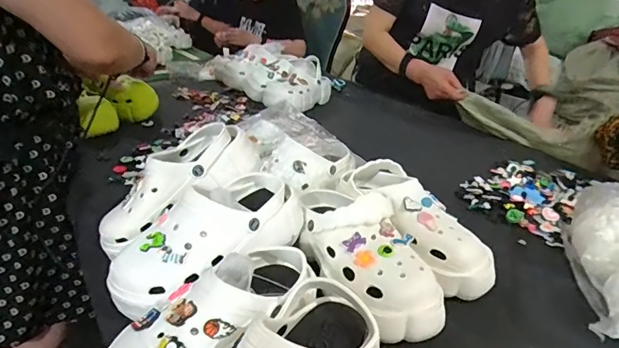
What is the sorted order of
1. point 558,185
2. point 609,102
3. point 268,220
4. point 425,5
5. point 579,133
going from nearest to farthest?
point 268,220 < point 558,185 < point 579,133 < point 425,5 < point 609,102

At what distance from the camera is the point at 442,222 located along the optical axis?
0.579 m

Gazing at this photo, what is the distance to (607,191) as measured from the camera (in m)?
0.596

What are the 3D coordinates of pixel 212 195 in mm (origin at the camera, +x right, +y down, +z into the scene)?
(-119, 26, 522)

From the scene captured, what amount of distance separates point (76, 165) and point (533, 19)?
4.057 ft

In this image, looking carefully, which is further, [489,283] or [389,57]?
[389,57]

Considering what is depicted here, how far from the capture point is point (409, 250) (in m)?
0.525

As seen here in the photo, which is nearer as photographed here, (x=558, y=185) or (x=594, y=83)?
(x=558, y=185)

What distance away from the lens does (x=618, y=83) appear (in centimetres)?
216.7

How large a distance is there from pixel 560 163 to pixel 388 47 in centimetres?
53.5

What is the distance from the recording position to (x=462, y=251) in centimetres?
55.0

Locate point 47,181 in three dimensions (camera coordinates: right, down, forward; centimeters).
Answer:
(-46.4, 1.3, 75.8)

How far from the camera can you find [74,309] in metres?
0.846

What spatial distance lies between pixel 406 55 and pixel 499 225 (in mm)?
560

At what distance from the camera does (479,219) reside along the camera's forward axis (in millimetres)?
750

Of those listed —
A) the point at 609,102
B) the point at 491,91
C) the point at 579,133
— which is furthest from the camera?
the point at 491,91

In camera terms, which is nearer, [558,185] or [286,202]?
[286,202]

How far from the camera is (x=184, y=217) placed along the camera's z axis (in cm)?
50.8

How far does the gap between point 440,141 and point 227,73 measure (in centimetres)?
68.4

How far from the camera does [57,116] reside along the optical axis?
78.4 cm

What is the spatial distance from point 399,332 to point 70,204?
635 mm

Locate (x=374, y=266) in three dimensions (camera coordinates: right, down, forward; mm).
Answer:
(77, 110, 506)

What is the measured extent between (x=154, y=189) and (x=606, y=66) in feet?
8.003
